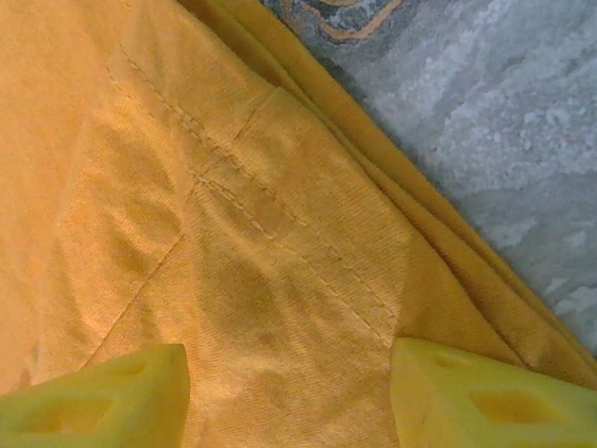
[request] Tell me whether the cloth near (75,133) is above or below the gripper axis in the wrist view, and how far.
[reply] 30 mm up
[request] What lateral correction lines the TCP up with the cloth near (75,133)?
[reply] 56 mm to the left
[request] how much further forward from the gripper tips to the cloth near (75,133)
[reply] around 49 mm
